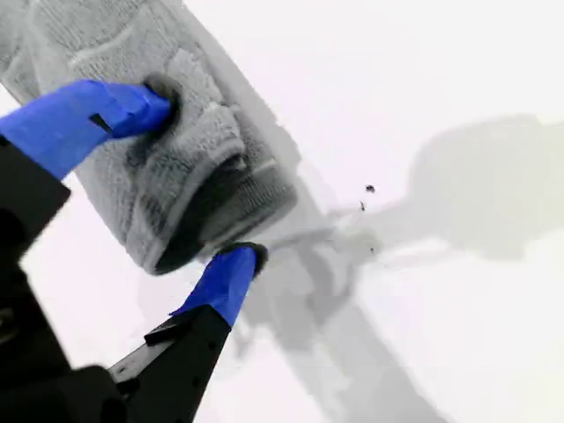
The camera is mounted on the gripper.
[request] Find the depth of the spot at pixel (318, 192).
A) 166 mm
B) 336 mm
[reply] A)
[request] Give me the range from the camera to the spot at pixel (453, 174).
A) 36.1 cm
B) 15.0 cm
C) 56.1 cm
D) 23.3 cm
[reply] B)
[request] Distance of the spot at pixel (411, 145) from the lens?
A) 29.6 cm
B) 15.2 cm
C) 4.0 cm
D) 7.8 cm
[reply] B)
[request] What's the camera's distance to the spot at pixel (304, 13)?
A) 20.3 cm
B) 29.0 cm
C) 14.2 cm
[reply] C)
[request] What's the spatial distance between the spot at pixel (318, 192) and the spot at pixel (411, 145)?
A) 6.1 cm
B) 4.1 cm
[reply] B)
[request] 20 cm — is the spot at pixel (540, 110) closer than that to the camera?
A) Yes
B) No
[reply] A)
